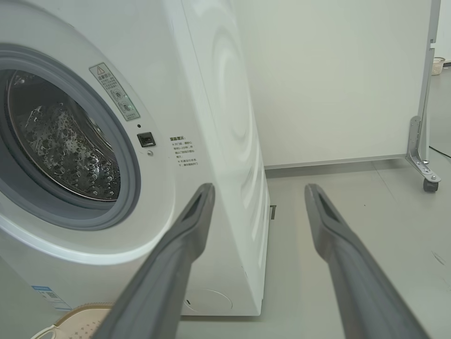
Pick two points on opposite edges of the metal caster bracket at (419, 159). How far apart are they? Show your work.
Actual span ≈ 25.6 cm
Edges: (409, 127), (430, 191)
Span in the image = √((430 − 409)² + (191 − 127)²) = 67 px
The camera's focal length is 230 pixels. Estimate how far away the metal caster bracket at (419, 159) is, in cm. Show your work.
Depth = focal length × actual span ÷ span in the image = 230 × 25.6 ÷ 67 = 87.9 cm
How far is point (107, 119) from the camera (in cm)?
33.2
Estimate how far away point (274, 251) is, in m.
0.732
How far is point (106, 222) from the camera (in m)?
0.443
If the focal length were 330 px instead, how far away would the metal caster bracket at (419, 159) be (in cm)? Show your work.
Depth = focal length × actual span ÷ span in the image = 330 × 25.6 ÷ 67 = 126.1 cm
